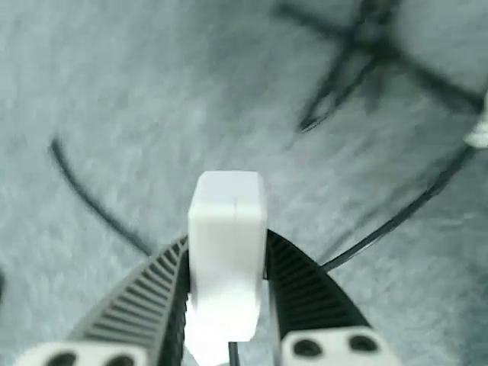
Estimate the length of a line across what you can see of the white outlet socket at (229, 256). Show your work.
Physical size ≈ 2.3 cm
Edge pixels: (189, 256), (264, 256)
Size in the image = 264 − 189 = 75 px
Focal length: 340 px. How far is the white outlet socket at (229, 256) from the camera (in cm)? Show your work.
Depth = focal length × physical size ÷ size in the image = 340 × 2.3 ÷ 75 = 10.4 cm
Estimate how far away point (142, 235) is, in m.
0.23
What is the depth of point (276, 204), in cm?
21.5
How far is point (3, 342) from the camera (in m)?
0.27
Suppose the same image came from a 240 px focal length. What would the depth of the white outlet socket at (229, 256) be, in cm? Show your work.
Depth = focal length × physical size ÷ size in the image = 240 × 2.3 ÷ 75 = 7.4 cm
